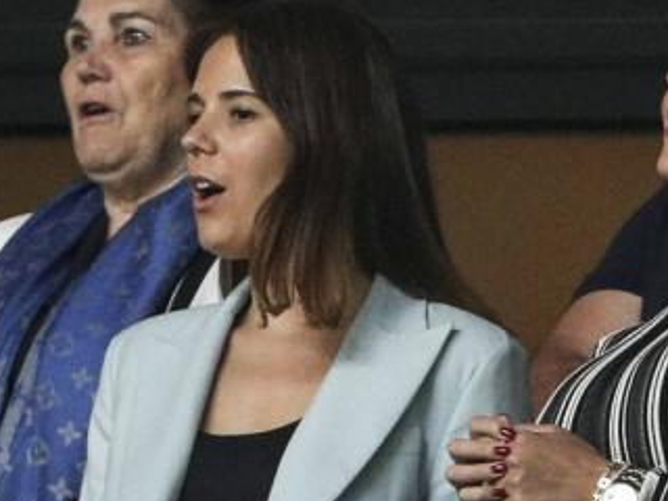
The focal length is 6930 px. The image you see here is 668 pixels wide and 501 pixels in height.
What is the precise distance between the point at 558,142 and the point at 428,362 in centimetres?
350

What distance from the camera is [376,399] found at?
26.0ft

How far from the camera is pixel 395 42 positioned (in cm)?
1138

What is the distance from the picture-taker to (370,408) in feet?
25.9

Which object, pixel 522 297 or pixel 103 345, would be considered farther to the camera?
pixel 522 297

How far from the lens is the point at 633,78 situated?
11369mm

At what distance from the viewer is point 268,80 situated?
827cm

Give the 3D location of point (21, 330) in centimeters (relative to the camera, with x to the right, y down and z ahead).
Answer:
(-41, 11, 914)

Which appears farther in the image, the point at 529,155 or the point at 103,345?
the point at 529,155

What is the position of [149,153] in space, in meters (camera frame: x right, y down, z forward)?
(-0.25, -0.13, 9.33)

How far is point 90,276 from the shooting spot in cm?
919

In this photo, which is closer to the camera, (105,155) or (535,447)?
(535,447)

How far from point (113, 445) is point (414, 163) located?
52 cm

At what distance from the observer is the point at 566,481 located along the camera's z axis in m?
7.17

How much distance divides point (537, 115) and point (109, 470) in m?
3.42

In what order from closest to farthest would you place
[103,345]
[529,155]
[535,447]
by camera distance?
[535,447] → [103,345] → [529,155]

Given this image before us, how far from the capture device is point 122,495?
7.95 m

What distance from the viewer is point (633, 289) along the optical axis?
947 cm

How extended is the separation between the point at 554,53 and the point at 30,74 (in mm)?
886

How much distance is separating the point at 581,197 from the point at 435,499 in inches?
139

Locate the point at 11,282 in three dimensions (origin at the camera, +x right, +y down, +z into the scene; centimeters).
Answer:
(-43, 4, 929)

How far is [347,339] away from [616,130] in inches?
132

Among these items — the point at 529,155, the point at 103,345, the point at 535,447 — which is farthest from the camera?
the point at 529,155
